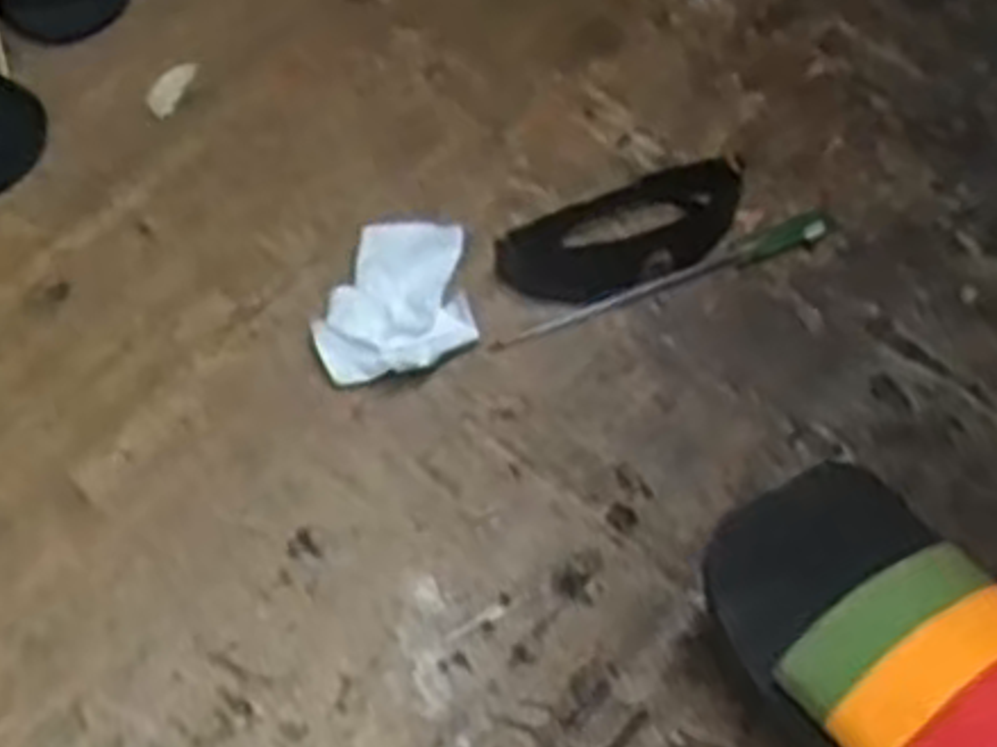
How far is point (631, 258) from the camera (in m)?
0.765
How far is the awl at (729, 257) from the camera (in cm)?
76.2
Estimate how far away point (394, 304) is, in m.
0.735
